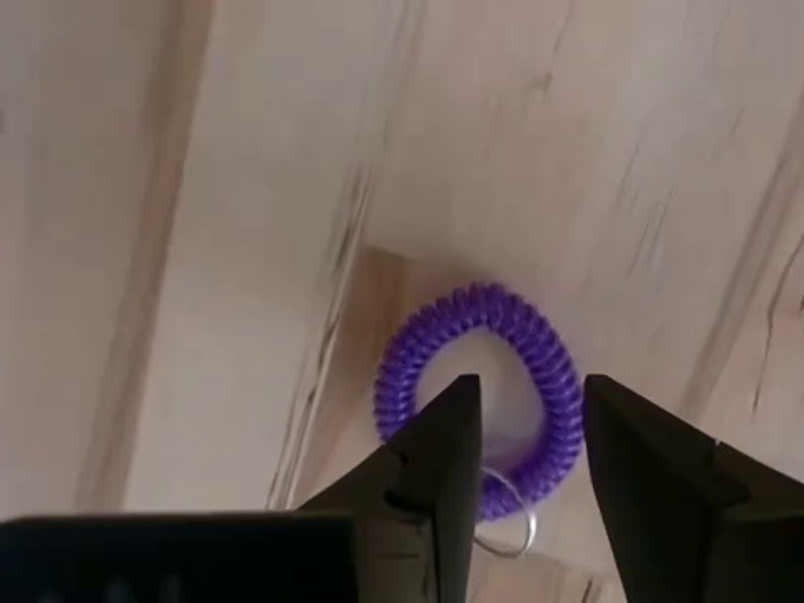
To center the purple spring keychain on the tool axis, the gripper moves 1.1 centimeters left and 1.4 centimeters up.
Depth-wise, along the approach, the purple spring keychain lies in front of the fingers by 1.4 centimeters.
